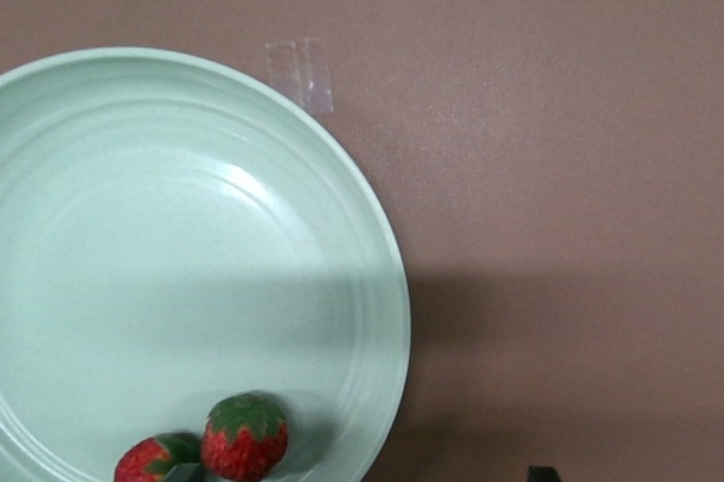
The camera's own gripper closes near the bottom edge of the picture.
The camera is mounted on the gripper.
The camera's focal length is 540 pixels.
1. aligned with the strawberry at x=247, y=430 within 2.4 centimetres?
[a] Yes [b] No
b
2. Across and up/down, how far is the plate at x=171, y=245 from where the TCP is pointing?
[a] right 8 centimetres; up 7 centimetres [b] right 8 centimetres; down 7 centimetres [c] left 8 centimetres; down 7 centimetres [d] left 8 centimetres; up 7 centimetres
d
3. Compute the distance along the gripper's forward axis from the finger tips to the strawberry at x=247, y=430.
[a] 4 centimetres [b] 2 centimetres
a
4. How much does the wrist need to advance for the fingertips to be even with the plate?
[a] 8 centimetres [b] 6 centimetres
b
